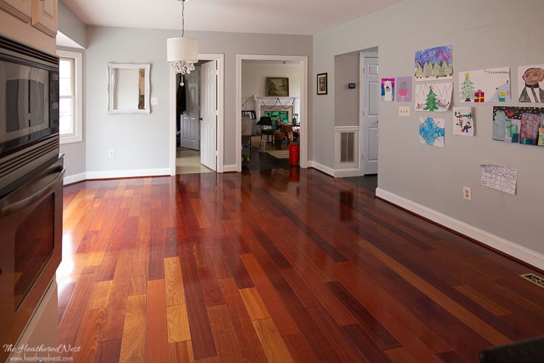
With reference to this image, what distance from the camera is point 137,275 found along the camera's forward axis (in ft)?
10.4

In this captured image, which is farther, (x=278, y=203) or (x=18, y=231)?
(x=278, y=203)

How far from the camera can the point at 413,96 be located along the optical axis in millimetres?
4922

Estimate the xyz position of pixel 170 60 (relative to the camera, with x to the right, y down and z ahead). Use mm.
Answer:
(-1294, -1532, 5438)

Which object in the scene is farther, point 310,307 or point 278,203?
point 278,203

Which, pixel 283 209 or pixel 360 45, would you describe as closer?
pixel 283 209

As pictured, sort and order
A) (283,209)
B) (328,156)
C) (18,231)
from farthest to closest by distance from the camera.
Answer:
(328,156) > (283,209) > (18,231)

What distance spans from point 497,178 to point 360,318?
2.09 metres

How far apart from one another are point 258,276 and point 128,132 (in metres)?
4.86

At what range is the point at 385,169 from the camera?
5590mm

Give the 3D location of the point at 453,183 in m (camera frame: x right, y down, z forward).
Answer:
(1.84, 0.02, 4.32)

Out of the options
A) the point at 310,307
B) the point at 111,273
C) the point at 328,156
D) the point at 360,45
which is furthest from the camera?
the point at 328,156

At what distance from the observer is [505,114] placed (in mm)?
3633

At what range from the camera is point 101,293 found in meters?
2.83

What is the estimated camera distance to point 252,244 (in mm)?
3824

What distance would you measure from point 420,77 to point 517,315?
9.71 ft

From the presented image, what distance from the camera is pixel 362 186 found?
6.54 m

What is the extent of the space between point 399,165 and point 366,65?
2512 millimetres

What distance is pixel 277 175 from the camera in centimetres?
741

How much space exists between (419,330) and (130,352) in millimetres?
1549

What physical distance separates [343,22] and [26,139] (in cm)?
608

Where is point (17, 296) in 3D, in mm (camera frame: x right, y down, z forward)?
(-684, 309, 1147)

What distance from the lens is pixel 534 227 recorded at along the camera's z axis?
3.40 m
